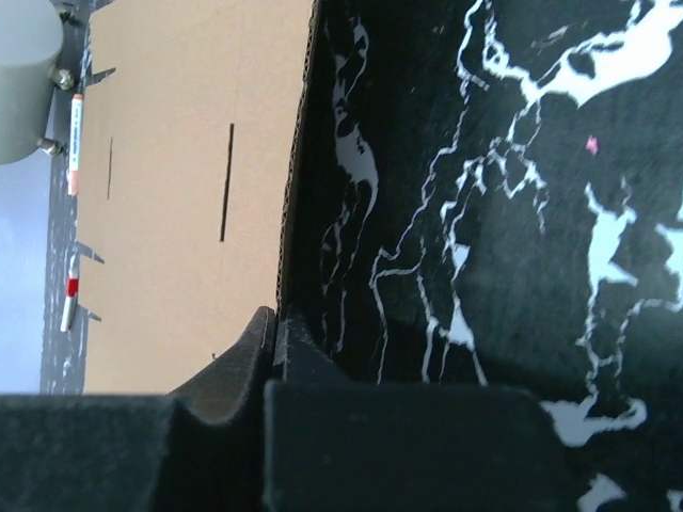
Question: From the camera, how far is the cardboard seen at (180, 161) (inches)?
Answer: 11.5 in

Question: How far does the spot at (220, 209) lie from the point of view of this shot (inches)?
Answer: 9.9 in

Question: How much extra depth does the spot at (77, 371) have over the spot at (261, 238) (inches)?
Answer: 12.3 in

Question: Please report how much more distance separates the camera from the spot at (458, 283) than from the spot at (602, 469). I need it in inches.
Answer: 1.1 in

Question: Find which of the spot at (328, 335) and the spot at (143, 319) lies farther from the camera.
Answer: the spot at (143, 319)

